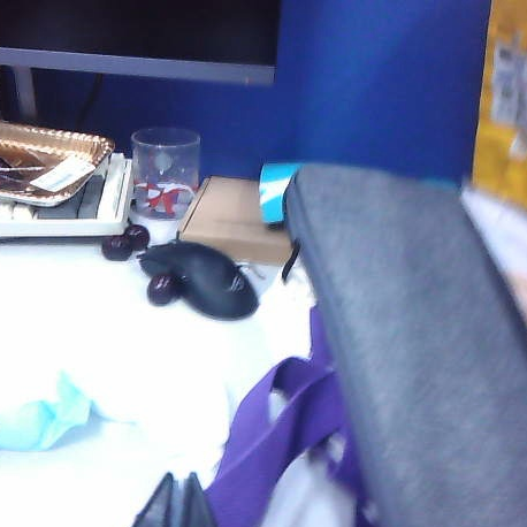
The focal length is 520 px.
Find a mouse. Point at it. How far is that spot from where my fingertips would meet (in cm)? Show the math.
Where the fingertips would meet: at (179, 478), depth: about 9.6 cm
Mouse: at (205, 282), depth: about 44.3 cm
Ahead = object depth - fingertip depth = 44.3 - 9.6 = 34.7 cm
Right of the fingertips: about -1.1 cm
Down from the fingertips: about -3.0 cm
Total distance = sqrt(ahead^2 + right^2 + down^2) = sqrt(34.7^2 + (-1.1)^2 + (-3.0)^2) = 34.8 cm
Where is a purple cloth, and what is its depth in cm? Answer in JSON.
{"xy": [280, 429], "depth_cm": 26.6}
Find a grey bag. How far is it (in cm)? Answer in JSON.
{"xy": [406, 346], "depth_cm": 28.1}
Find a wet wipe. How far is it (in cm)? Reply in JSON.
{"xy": [162, 403], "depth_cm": 34.5}
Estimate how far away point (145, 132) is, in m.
0.627
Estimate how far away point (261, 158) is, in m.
0.650
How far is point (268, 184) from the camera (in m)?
0.554
